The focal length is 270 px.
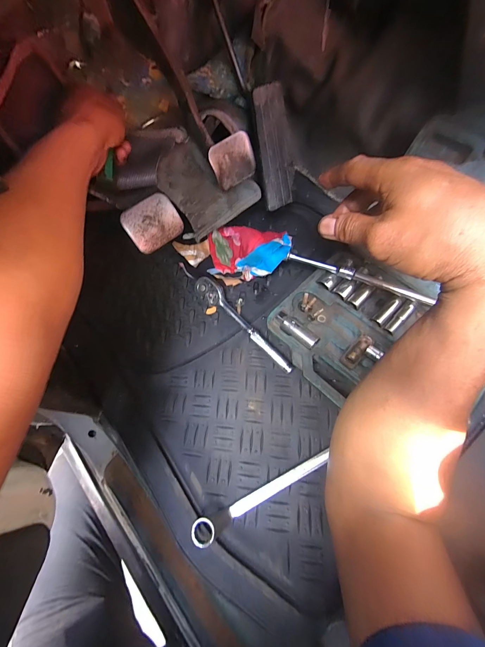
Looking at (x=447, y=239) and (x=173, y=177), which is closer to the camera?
(x=447, y=239)

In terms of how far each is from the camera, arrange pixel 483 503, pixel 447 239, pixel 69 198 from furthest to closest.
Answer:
pixel 483 503
pixel 69 198
pixel 447 239

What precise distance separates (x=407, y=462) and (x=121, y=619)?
0.553 m

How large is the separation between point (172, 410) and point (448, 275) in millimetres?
319

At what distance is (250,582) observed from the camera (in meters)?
0.270

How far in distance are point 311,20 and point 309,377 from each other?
1.637 ft

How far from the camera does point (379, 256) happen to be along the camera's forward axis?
0.192 meters

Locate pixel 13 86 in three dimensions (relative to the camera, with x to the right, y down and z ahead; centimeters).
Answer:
(-24.8, -25.7, 29.5)

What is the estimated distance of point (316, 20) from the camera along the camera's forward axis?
0.385 m

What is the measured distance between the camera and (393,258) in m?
0.186

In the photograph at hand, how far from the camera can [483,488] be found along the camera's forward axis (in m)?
0.326

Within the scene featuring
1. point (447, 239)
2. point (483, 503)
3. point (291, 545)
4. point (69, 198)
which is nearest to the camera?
point (447, 239)

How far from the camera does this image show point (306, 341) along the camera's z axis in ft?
1.143

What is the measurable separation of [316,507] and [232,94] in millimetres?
562

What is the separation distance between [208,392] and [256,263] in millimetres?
196

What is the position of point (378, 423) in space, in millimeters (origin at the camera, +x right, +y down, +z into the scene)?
(108, 80, 217)

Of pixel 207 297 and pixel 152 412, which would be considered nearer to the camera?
pixel 152 412

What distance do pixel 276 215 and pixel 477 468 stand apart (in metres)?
0.453

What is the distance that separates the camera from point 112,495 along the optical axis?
0.346m

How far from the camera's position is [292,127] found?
484 millimetres

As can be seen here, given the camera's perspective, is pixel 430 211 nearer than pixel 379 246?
Yes

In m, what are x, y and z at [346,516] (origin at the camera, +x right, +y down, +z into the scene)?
(0.091, 0.168, 0.237)

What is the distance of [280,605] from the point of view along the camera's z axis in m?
0.261
